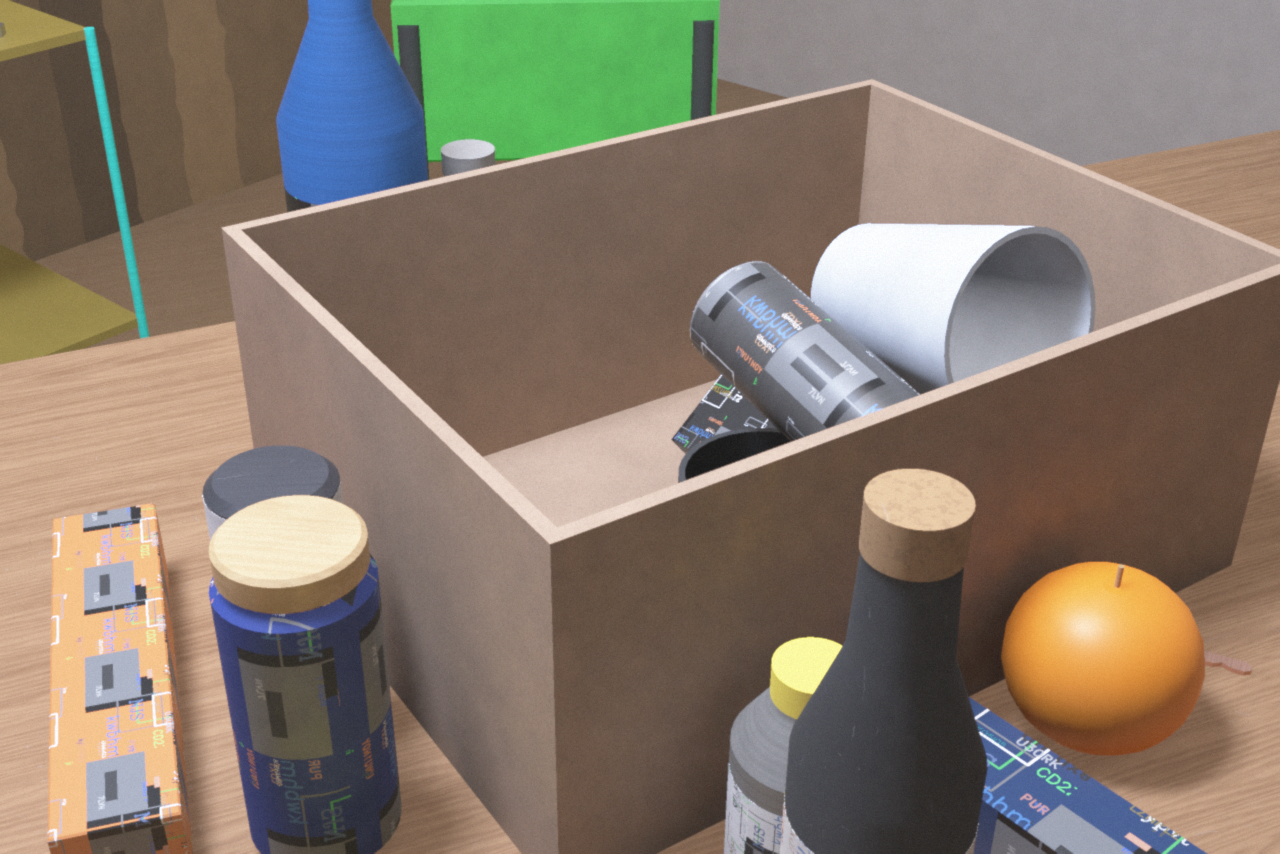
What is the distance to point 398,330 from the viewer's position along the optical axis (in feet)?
2.576

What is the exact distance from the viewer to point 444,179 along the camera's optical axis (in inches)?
30.11

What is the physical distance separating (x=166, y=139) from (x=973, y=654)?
3052 mm

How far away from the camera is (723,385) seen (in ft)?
2.696

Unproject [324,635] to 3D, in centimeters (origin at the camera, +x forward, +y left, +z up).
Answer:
(53.6, 11.1, -7.3)

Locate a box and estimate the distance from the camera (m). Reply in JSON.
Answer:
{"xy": [114, 691], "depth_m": 0.629}

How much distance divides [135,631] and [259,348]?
0.468 ft

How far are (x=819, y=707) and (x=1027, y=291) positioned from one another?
32.1 cm

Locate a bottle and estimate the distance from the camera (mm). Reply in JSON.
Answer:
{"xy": [894, 691], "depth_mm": 430}

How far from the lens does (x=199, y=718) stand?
26.57 inches

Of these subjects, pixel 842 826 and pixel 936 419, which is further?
pixel 936 419

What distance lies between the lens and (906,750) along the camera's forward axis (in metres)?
0.434

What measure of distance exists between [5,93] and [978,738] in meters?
3.041

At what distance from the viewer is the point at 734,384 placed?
69.1 cm

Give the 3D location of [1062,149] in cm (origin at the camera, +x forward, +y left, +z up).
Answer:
(369.0, -102.2, 67.2)

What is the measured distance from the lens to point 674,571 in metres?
0.540

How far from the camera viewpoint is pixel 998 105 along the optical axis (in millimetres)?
3755

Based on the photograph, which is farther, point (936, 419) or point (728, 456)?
point (728, 456)

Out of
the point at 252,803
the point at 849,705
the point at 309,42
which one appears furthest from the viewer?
the point at 309,42
